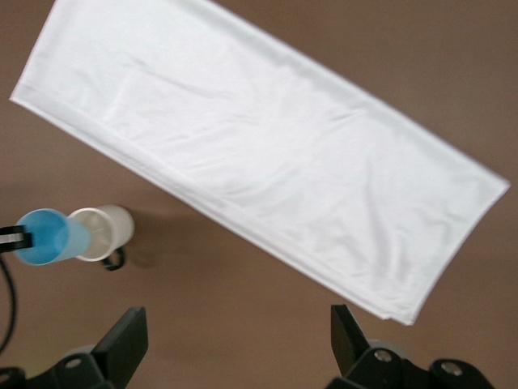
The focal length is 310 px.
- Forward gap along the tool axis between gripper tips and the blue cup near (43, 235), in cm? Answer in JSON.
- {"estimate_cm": 24.6}
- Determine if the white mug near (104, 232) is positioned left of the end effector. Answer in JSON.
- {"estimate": true}
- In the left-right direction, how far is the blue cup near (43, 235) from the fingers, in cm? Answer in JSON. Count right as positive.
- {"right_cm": -27.3}
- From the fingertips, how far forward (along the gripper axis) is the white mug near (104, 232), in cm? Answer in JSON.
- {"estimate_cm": 36.3}
